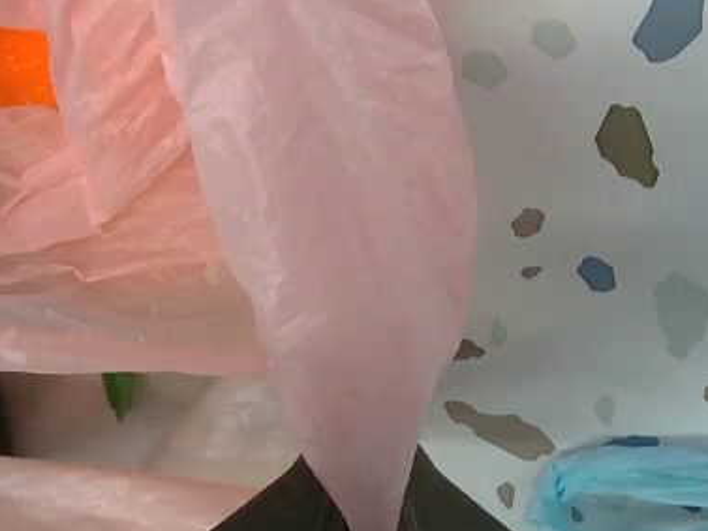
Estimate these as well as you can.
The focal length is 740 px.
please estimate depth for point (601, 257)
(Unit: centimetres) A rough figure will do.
Approximately 18 centimetres.
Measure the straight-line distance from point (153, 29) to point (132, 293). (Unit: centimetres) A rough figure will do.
I get 7 centimetres.
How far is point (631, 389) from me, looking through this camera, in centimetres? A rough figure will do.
Approximately 18 centimetres.
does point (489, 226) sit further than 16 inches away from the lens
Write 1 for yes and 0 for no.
0
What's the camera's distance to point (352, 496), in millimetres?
Point (352, 496) sits about 96 millimetres away.
